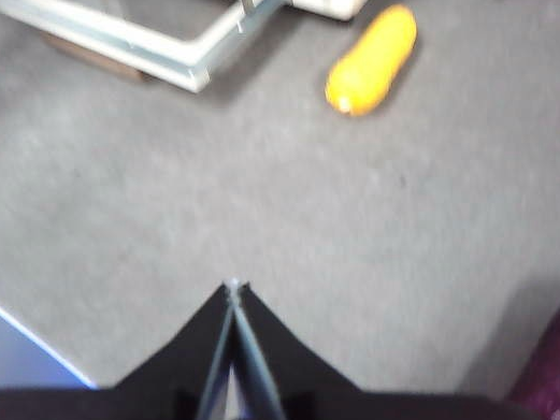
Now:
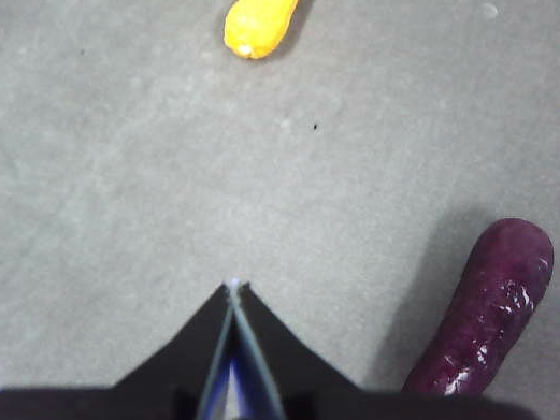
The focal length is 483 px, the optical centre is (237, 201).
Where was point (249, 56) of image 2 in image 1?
[348, 111]
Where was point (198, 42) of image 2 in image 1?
[299, 93]
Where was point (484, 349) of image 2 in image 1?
[558, 413]
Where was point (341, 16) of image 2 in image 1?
[436, 85]
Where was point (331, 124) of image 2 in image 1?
[419, 181]
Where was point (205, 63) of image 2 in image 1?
[304, 113]
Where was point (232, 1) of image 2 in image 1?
[334, 61]
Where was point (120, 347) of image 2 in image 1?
hidden
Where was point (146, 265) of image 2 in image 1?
hidden
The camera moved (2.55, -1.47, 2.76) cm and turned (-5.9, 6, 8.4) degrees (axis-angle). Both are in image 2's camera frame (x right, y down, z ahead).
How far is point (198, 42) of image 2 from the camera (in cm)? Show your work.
Same point in image 1: (299, 93)
Lens distortion: small
Corrected for the turn = (299, 93) rotated by (5.9, -6, -8.4) degrees = (229, 36)
Disparity in x = 229 − 198 = 31 px
Pixels from centre = 229 − 237 = -8 px
Depth = (focal length × move right − pixels from centre × move ahead) / disparity = (483 × 2.55 − (-8) × 2.76) / 31 = (1231.65 − (-22.08)) / 31 = 1253.73 / 31 = 40.4 cm
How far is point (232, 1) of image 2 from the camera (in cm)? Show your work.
Same point in image 1: (334, 61)
Lens distortion: small
Corrected for the turn = (334, 61) rotated by (5.9, -6, -8.4) degrees = (259, -2)
Disparity in x = 259 − 232 = 27 px
Pixels from centre = 259 − 237 = 22 px
Depth = (focal length × move right − pixels from centre × move ahead) / disparity = (483 × 2.55 − 22 × 2.76) / 27 = (1231.65 − 60.72) / 27 = 1170.93 / 27 = 43.4 cm
